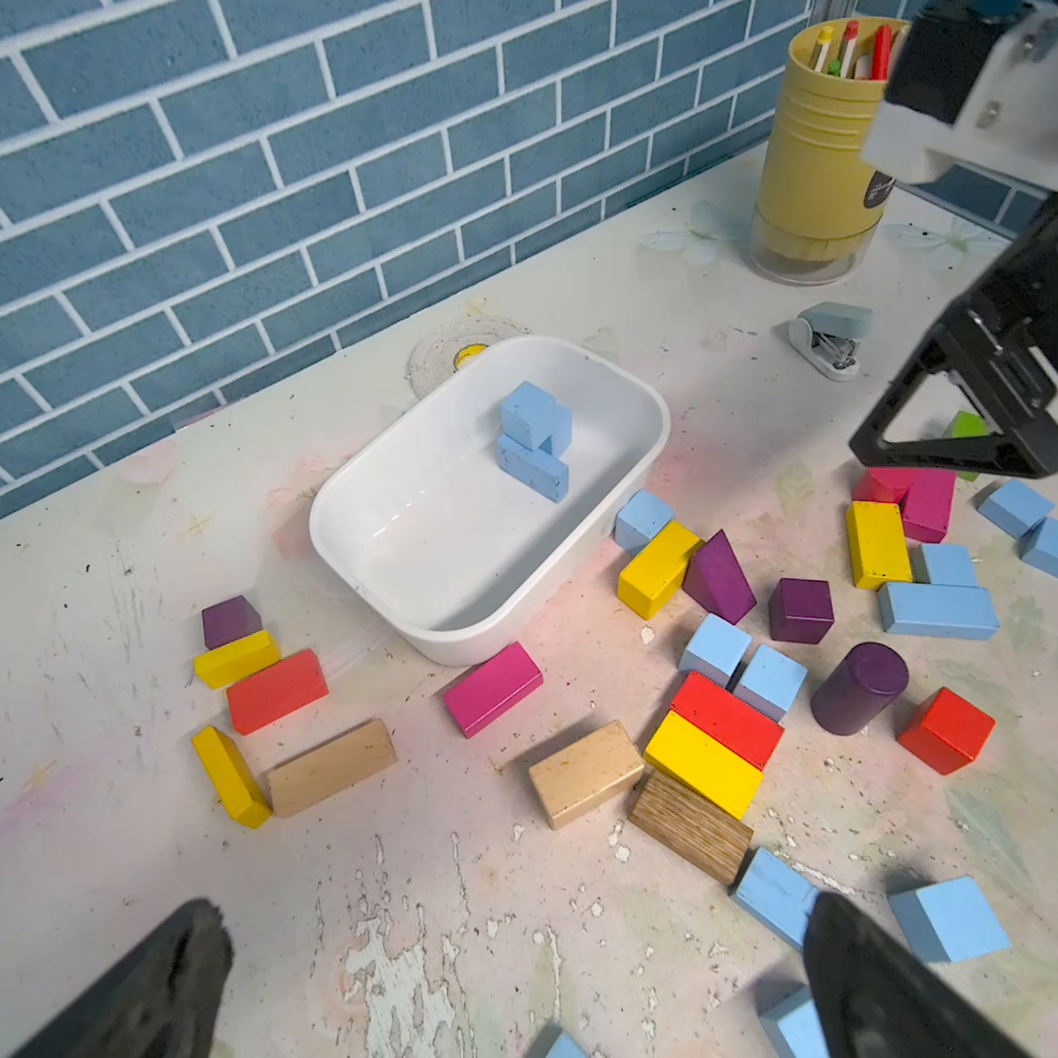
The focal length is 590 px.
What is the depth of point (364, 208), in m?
0.529
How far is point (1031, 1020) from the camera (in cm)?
27.9
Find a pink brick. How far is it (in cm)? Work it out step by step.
Location: (503, 681)
Edges: (453, 717), (532, 659)
Span in pixels = √((532 - 453)² + (717 - 659)²) = 98 px
Physical span ≈ 5.9 cm
Depth = focal length × physical span / span in pixels = 590 × 5.9 / 98 = 35.5 cm
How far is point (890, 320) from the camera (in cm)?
53.2
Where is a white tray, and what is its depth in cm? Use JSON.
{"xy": [450, 545], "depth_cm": 44.2}
